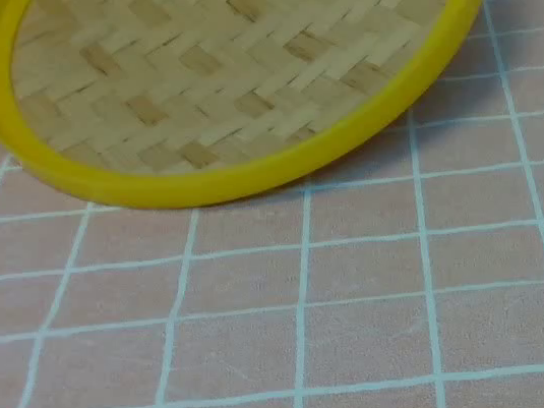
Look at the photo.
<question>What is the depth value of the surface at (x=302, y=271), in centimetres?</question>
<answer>About 35.5 centimetres from the camera.</answer>
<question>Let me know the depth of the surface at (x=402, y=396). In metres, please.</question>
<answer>It's about 0.296 metres away.</answer>
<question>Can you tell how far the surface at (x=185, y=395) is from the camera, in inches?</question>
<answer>Maybe 12.4 inches.</answer>
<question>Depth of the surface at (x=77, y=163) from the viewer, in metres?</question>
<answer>Roughly 0.412 metres from the viewpoint.</answer>
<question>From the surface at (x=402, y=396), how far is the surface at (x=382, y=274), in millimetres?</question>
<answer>Estimated: 61 millimetres.</answer>
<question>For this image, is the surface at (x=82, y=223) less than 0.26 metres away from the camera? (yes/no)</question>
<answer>no</answer>
